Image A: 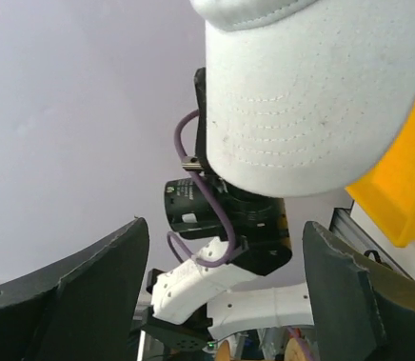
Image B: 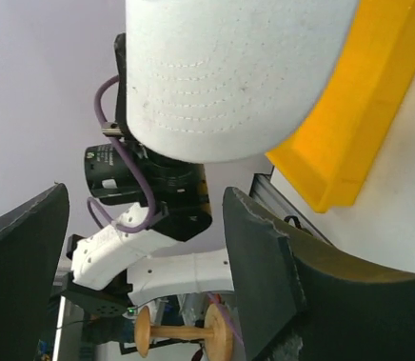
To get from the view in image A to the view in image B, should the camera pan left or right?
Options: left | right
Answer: right
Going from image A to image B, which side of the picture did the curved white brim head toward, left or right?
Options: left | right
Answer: left
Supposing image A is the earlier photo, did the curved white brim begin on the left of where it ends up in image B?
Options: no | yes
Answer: no
